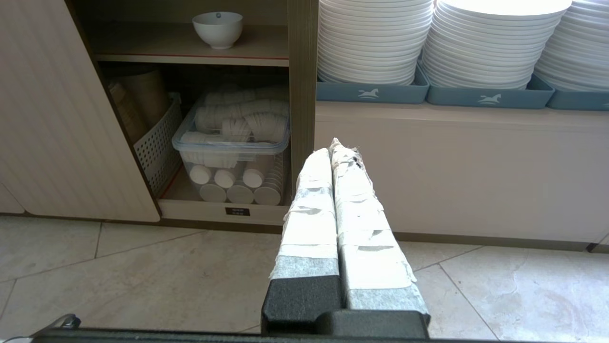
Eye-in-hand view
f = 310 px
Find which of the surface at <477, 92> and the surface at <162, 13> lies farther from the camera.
the surface at <162, 13>
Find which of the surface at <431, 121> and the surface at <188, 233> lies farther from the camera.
the surface at <188, 233>
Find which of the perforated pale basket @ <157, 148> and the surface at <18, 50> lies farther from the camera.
the perforated pale basket @ <157, 148>
